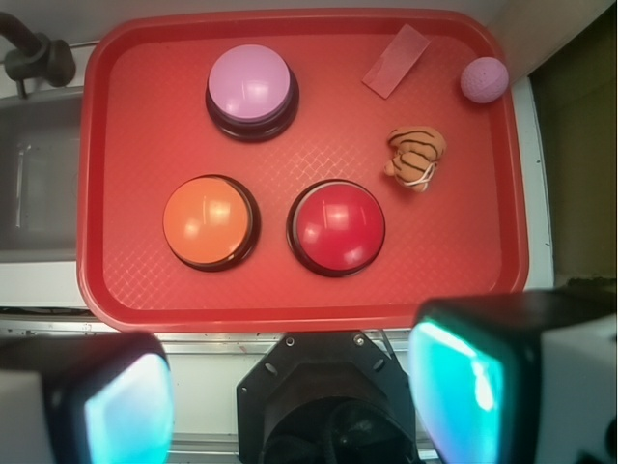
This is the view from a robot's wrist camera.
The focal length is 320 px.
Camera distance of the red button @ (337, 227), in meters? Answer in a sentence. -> Measured from the camera, the red button @ (337, 227) is 0.263 m away.
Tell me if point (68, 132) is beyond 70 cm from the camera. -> nope
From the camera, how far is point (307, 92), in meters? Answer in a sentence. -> The z-distance from the camera to point (307, 92) is 0.306 m.
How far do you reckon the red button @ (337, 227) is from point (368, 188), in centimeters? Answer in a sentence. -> As the crow flies, the red button @ (337, 227) to point (368, 188) is 6.2 cm.
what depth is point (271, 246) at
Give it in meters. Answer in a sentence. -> Looking through the camera, point (271, 246) is about 0.296 m away.
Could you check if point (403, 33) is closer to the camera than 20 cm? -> nope
